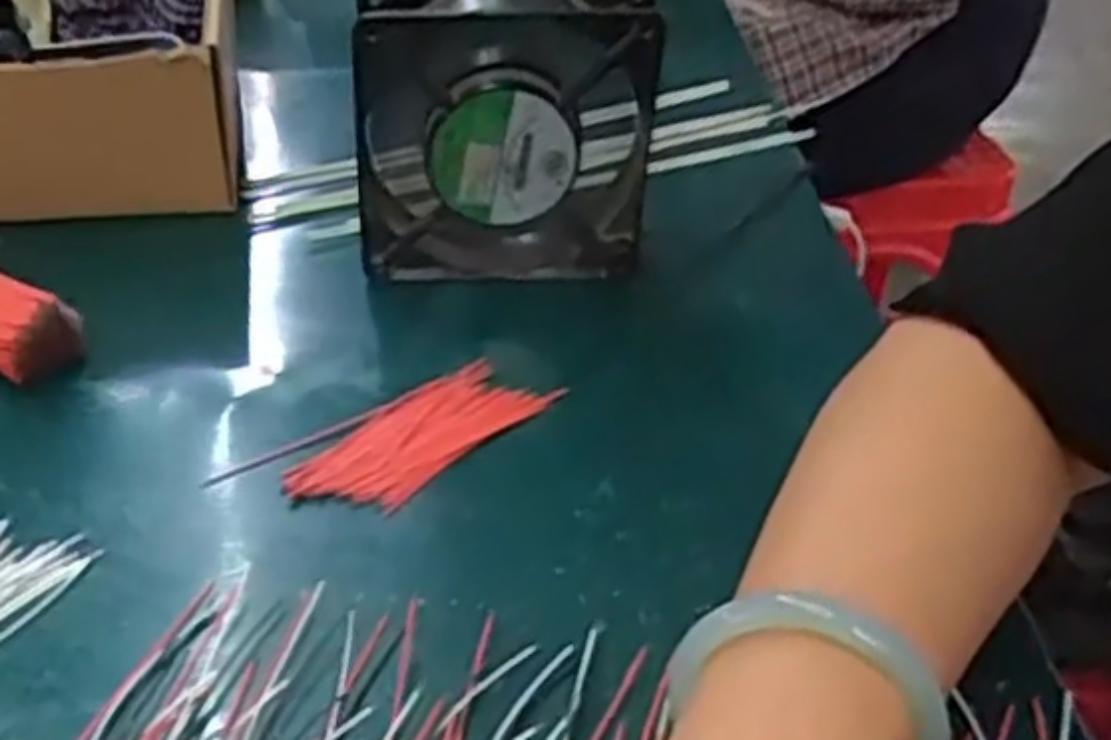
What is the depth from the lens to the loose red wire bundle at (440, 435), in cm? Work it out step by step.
Opposite edges: (284, 491), (563, 392)
Physical size across the line of sight ≈ 11.3 cm
Apparent size = √((563 − 284)² + (491 − 392)²) = 296 px
Focal length ≈ 1210 px
Distance from the camera = focal length × physical size / apparent size = 1210 × 11.3 / 296 = 46.2 cm
